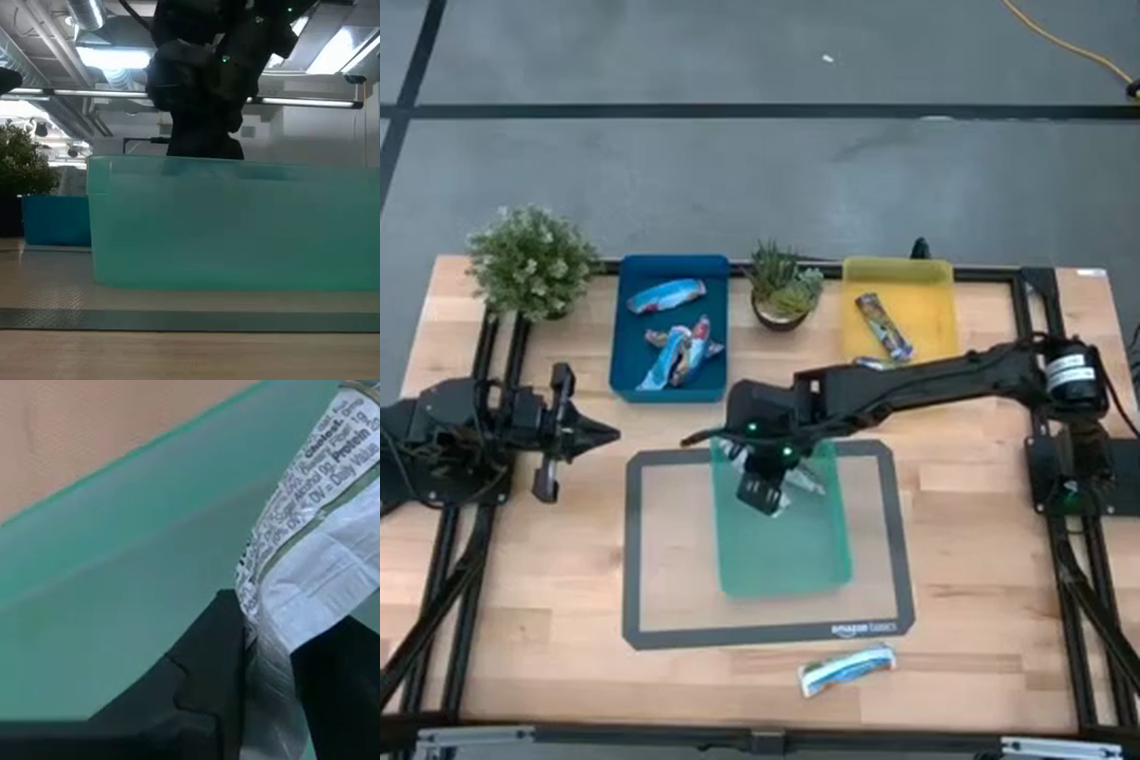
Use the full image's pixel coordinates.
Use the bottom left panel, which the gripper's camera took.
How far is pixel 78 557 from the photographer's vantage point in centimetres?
21.0

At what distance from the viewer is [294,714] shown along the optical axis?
86 mm

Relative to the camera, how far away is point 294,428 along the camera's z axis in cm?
17.6

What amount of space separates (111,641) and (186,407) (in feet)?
0.322

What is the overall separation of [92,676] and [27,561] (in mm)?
57

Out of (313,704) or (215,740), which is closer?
(215,740)

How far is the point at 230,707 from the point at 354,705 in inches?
0.71

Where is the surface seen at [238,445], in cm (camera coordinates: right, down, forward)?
(1.8, -4.7, 18.4)

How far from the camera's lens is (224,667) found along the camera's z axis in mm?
73

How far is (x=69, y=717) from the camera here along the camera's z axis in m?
0.214

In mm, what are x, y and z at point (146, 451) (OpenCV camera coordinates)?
(-17, -48, 198)

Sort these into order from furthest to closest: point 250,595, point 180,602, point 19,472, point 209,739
point 19,472
point 180,602
point 250,595
point 209,739

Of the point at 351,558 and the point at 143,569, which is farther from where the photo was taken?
the point at 143,569

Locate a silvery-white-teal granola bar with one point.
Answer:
(368, 504)

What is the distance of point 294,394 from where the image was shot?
0.175m

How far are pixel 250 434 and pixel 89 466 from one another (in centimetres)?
6.9

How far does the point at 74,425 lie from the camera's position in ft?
0.688

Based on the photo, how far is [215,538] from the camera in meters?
0.188
